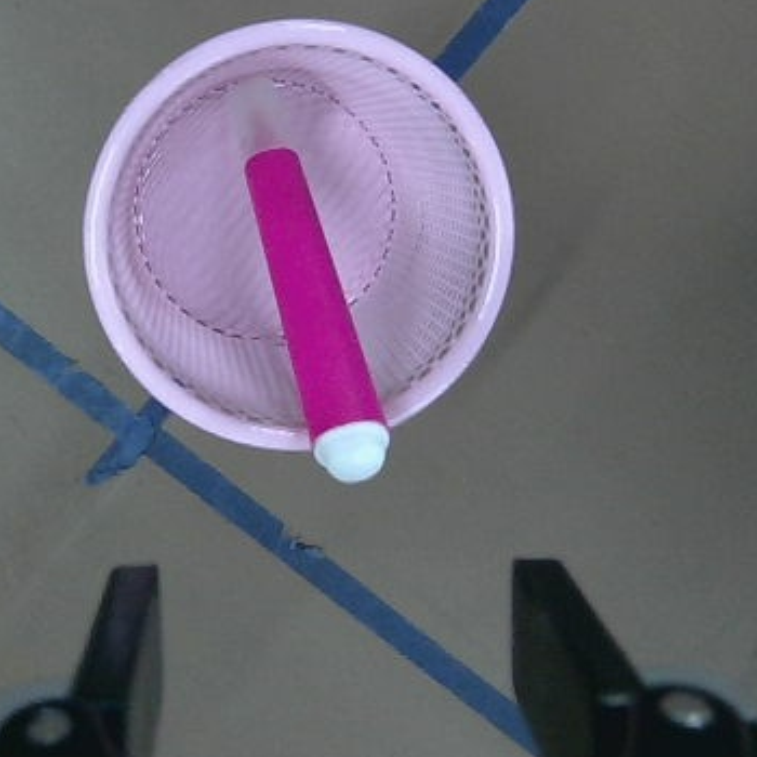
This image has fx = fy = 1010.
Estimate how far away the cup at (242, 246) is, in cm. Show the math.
Actual size ≈ 9.0 cm
Endpoints: (89, 289), (504, 175)
Size in pixels = sqrt((504 - 89)^2 + (289 - 175)^2) = 430 px
Distance = focal length * actual size / size in pixels = 1010 * 9.0 / 430 = 21.1 cm
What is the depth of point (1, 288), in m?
0.30
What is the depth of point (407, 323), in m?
0.26
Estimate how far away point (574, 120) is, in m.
0.31
